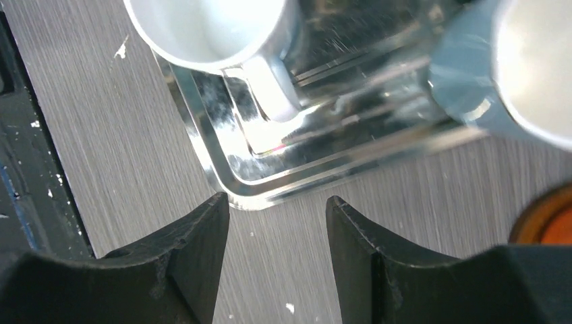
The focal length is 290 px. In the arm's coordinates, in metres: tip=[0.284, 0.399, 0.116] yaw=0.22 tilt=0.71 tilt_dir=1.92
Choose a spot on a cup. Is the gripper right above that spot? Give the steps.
Cup: pixel (213, 36)
Spot straight below the gripper: (290, 166)
Gap right in the picture ≈ -0.063 m
Gap up in the picture ≈ 0.106 m
Picture right, in the arm's axes = (cos(yaw), sin(yaw)) = (cos(0.22), sin(0.22)) = (0.976, 0.218)
Picture up, in the arm's axes = (-sin(yaw), cos(yaw)) = (-0.218, 0.976)
Move = gap right · picture right + gap up · picture up = -0.063 · (0.976, 0.218) + 0.106 · (-0.218, 0.976) = (-0.085, 0.090) m
New position = tip + move = (0.284, 0.399) + (-0.085, 0.090) = (0.199, 0.489) m
Distance to move = √((-0.085)² + 0.090²) = 0.124 m
Lined up (within 0.02 m)? 0.124 ≥ 0.02, so no
